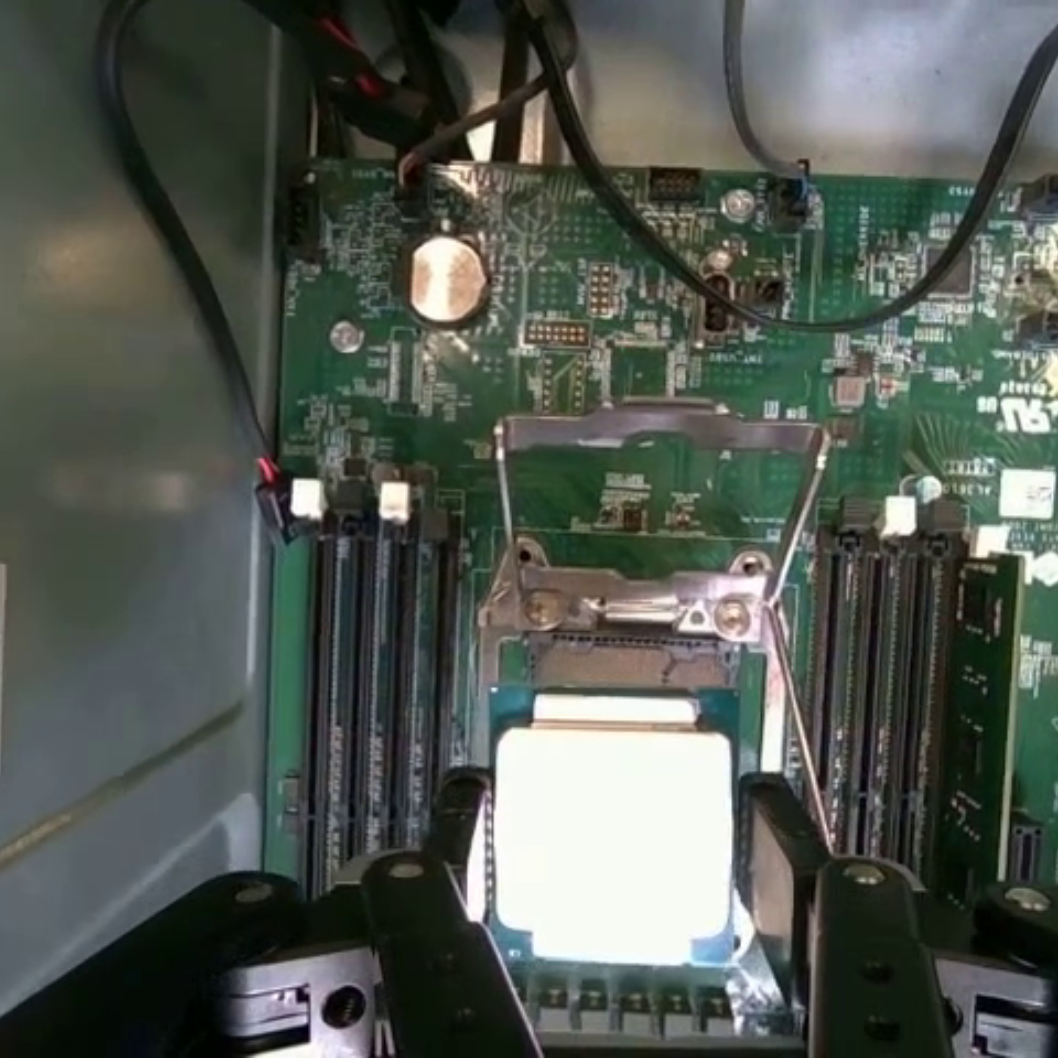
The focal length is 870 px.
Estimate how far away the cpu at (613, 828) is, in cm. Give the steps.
True size ~ 4.4 cm
Edges: (613, 695), (613, 962)
Apparent size = 962 - 695 = 267 px
Depth = focal length * true size / apparent size = 870 * 4.4 / 267 = 14.3 cm
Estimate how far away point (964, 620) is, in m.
0.202
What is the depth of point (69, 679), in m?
0.135
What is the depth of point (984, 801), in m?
0.189
